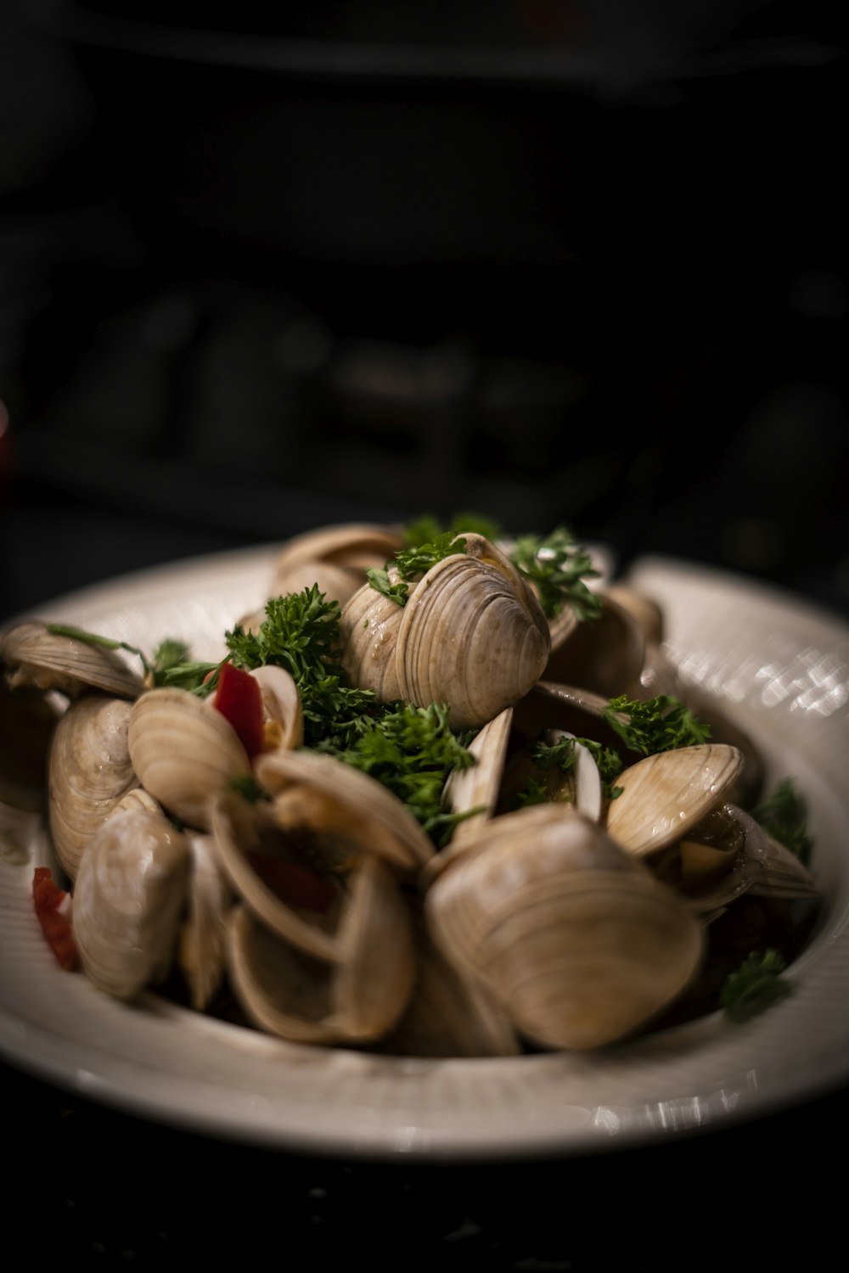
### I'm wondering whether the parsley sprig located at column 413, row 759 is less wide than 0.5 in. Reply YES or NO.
NO.

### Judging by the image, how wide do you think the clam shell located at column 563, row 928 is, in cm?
5.1 cm.

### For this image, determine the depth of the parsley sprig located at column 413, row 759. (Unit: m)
0.370 m.

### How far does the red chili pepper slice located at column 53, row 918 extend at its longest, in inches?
1.0 in.

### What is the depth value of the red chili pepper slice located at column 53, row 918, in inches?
15.2 in.

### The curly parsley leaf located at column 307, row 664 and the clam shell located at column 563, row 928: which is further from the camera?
The curly parsley leaf.

